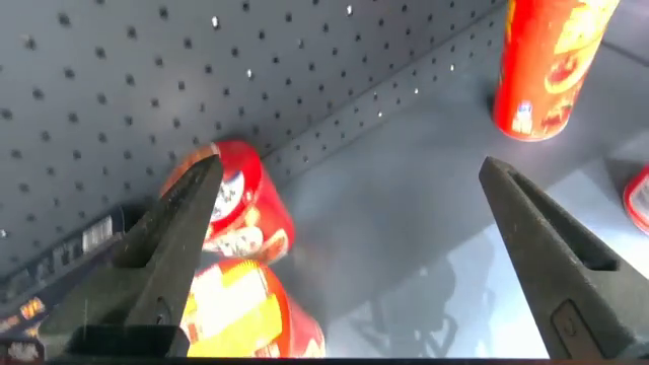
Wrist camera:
[request] Depth to pixel (434, 106), please. Report lengths in m.
[reply] 0.378 m
[request] Please tell me the depth of pixel (446, 298) as seen from the camera. Report lengths in m.
[reply] 0.272 m
[request] Give the depth of pixel (586, 260) relative to the camera. Report lengths in m.
[reply] 0.077 m
